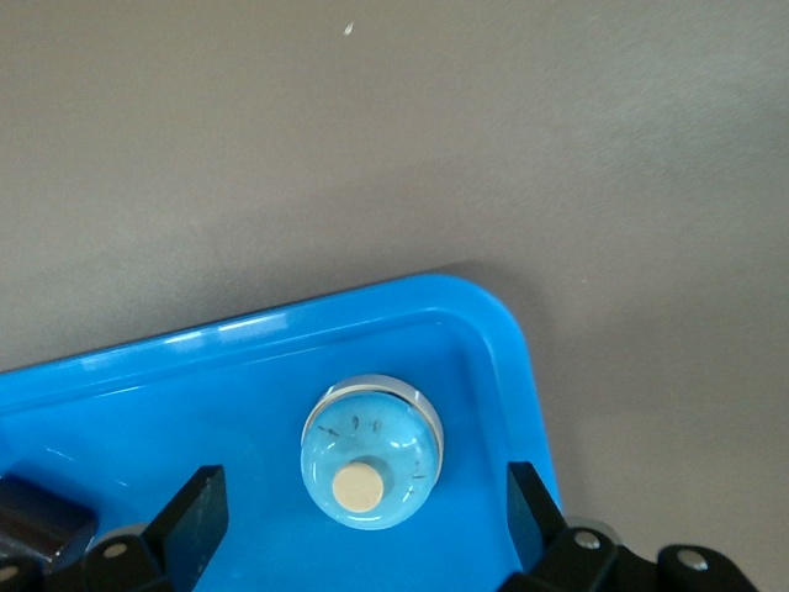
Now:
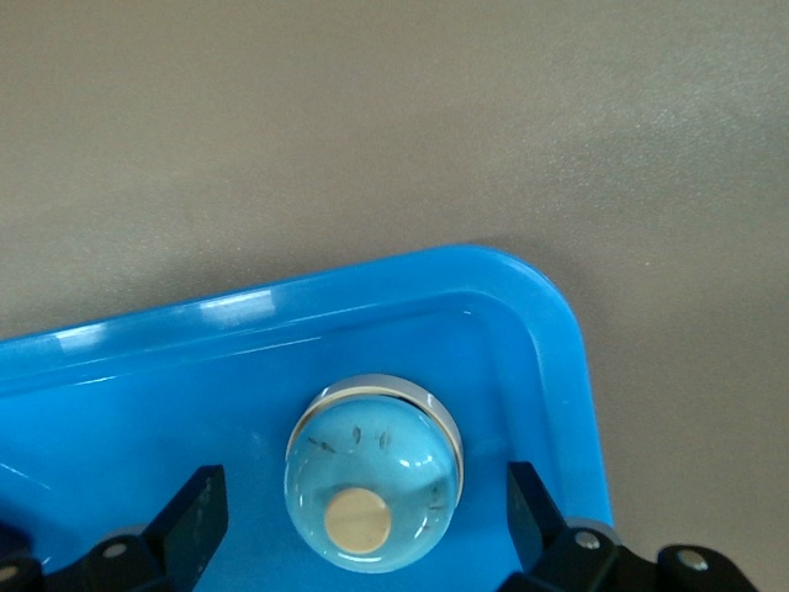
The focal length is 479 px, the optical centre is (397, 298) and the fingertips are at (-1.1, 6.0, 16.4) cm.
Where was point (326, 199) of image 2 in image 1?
[326, 235]
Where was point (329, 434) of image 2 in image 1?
[334, 423]
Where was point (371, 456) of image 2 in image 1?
[367, 438]
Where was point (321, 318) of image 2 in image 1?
[323, 333]
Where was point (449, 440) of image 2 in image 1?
[429, 425]
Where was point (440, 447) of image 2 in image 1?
[422, 430]
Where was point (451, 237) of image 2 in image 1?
[427, 264]
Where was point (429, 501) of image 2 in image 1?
[413, 472]
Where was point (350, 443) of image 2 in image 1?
[350, 429]
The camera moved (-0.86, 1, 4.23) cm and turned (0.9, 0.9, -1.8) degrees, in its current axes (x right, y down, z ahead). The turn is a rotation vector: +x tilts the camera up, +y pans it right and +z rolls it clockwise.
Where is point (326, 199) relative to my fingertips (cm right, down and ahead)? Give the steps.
In image 1: (326, 235)
Lens distortion: small
With the camera's turn undone = (326, 235) rotated by (-0.9, -0.9, 1.8) degrees = (320, 240)
Disparity in y = 240 − 199 = 41 px
Pixels from centre = 240 − 298 = -58 px
Depth = (focal length × move down − pixels from centre × move ahead) / disparity = (479 × 1 − (-58) × 4.23) / 41 = (479 − (-245.34)) / 41 = 724.34 / 41 = 17.7 cm
Right of the camera = (x − centre x) × depth / focal length = (326 − 397) × 17.7 / 479 = -2.6 cm
Down from the camera = (y − centre y) × depth / focal length = (199 − 298) × 17.7 / 479 = -3.7 cm
From the fingertips = (right, down, depth) − fingertips = (-2.6, -3.7, 17.7) − (-1.1, 6.0, 16.4) = (-1.5, -9.7, 1.3) cm
If I closed now, would that point be between the fingertips? no
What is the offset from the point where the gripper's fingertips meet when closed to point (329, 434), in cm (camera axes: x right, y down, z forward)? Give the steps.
In image 1: (334, 423)
Lens distortion: small
With the camera's turn undone = (334, 423) rotated by (-0.9, -0.9, 1.8) degrees = (322, 429)
Disparity in x = 322 − 329 = -7 px, too small to triangulate
Depth by eye ≈ 14.9 cm
Right of the camera = (x − centre x) × depth / focal length = (329 − 397) × 14.9 / 479 = -2.1 cm
Down from the camera = (y − centre y) × depth / focal length = (434 − 298) × 14.9 / 479 = 4.2 cm
From the fingertips = (right, down, depth) − fingertips = (-2.1, 4.2, 14.9) − (-1.1, 6.0, 16.4) = (-1.0, -1.8, -1.5) cm
If I closed now, would that point be between the fingertips? no
